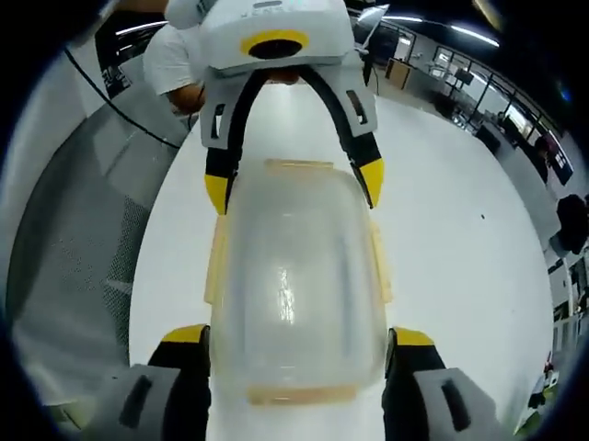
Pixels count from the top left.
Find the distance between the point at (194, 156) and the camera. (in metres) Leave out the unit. 0.27
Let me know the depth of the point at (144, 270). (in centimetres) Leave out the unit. 17
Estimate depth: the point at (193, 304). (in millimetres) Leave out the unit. 166
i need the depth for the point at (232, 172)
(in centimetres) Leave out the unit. 14
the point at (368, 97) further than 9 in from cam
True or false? False
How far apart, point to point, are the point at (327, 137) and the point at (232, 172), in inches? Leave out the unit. 9
